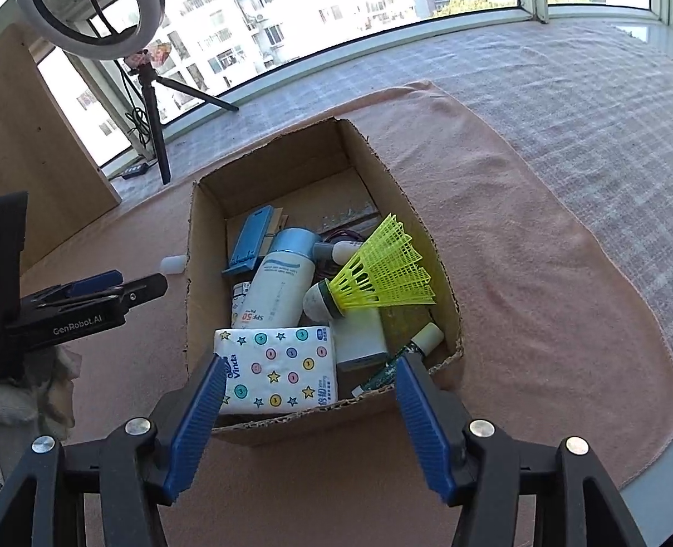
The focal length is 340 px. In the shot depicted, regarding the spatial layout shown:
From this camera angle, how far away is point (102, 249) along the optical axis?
439 millimetres

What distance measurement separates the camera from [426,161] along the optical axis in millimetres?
338

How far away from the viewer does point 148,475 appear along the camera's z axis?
0.058 meters

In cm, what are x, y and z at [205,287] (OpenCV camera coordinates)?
(-10.7, 1.1, 26.8)

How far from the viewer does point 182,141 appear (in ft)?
1.829

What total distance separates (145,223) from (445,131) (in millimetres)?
415

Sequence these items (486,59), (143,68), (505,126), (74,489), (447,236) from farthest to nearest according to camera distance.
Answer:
1. (486,59)
2. (143,68)
3. (505,126)
4. (447,236)
5. (74,489)

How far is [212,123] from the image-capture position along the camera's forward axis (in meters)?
0.561

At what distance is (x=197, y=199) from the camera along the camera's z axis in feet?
1.031

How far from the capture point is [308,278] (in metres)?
0.267

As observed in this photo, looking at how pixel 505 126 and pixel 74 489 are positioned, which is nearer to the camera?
pixel 74 489

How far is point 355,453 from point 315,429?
32mm

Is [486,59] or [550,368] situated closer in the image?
[550,368]

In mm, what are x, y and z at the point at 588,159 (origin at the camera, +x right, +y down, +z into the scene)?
(279, -123, 288)

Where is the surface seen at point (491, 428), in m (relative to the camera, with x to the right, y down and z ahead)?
(0.039, 0.038, 0.073)

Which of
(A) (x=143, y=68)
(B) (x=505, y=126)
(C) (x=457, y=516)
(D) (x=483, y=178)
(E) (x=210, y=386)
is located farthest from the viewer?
(A) (x=143, y=68)

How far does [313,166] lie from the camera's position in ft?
1.146

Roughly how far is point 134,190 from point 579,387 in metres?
0.653

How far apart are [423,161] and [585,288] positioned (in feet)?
0.673

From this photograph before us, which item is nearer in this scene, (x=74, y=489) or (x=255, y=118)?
(x=74, y=489)

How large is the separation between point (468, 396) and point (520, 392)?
3.7cm

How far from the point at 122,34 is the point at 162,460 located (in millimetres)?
520

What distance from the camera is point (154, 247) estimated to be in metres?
0.394
